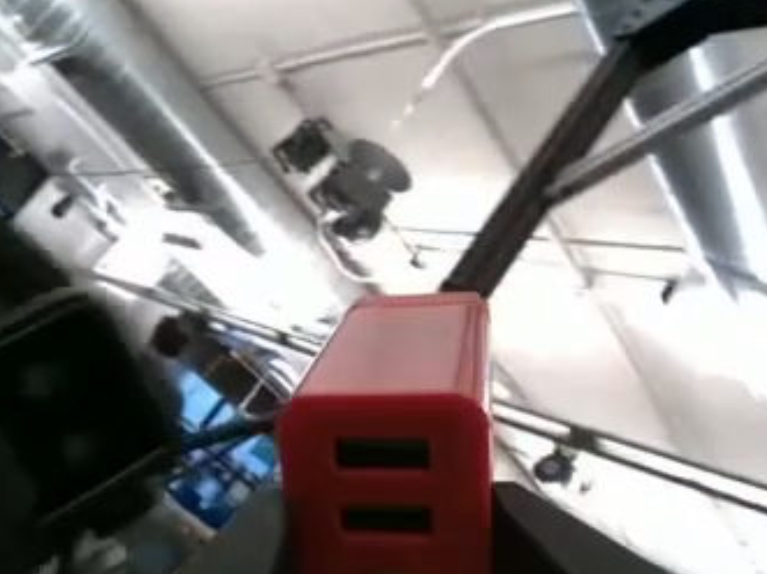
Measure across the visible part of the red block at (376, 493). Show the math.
Actual size ≈ 2.6 cm
Edge pixels: (286, 494), (490, 492)
Apparent size = √((490 - 286)² + (494 - 492)²) = 204 px
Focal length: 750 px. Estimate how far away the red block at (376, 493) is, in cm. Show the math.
Depth = focal length × actual size / apparent size = 750 × 2.6 / 204 = 9.6 cm
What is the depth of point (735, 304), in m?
2.217
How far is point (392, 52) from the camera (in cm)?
297.9
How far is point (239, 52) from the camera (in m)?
3.537
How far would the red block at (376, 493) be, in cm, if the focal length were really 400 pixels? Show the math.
Depth = focal length × actual size / apparent size = 400 × 2.6 / 204 = 5.1 cm
